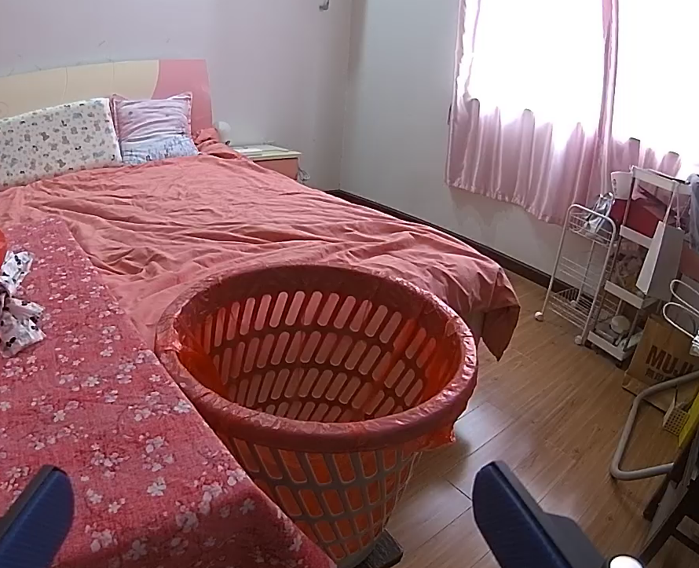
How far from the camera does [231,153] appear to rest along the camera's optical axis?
2379 millimetres

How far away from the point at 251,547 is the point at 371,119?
324.6 cm

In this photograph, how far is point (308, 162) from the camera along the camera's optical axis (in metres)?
3.38

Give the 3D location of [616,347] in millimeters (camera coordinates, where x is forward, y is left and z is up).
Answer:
(1834, -1157, -235)

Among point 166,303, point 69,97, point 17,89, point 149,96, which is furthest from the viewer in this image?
point 149,96

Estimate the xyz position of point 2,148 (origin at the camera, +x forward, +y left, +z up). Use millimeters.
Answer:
(1757, 1561, 689)

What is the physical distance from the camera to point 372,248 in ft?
4.18

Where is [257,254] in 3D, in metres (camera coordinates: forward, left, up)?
(1.201, 0.230, 0.077)

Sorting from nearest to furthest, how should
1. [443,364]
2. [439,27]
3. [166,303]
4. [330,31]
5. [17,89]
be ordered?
[443,364]
[166,303]
[17,89]
[439,27]
[330,31]

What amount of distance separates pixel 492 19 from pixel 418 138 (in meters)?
0.93

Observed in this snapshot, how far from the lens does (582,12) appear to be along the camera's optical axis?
1925 millimetres

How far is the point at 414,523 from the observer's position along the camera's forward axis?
105.7 cm

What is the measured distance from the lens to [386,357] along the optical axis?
537 millimetres

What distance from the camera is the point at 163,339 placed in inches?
14.58

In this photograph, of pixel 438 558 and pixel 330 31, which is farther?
pixel 330 31

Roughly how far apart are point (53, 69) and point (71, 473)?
8.198ft

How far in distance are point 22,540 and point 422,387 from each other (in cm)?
44.8

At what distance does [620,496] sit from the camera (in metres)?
1.16

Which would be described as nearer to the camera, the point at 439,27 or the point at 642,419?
the point at 642,419

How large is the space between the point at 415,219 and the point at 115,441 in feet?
9.76

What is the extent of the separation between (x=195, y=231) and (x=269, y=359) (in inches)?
35.37

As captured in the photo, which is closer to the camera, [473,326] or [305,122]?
[473,326]

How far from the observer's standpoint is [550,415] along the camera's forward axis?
4.911ft
